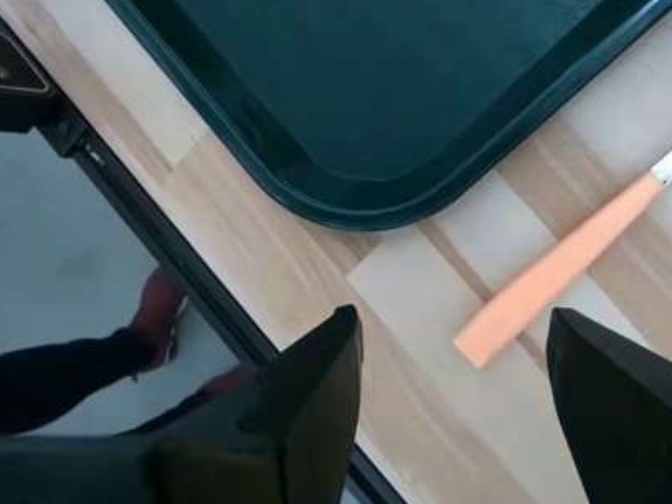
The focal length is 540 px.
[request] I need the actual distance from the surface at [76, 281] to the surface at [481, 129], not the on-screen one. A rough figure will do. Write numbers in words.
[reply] one thousand three hundred six millimetres
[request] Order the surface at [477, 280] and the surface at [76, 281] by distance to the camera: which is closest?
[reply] the surface at [477, 280]
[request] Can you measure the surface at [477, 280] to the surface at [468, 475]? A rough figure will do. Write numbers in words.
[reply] one hundred two millimetres
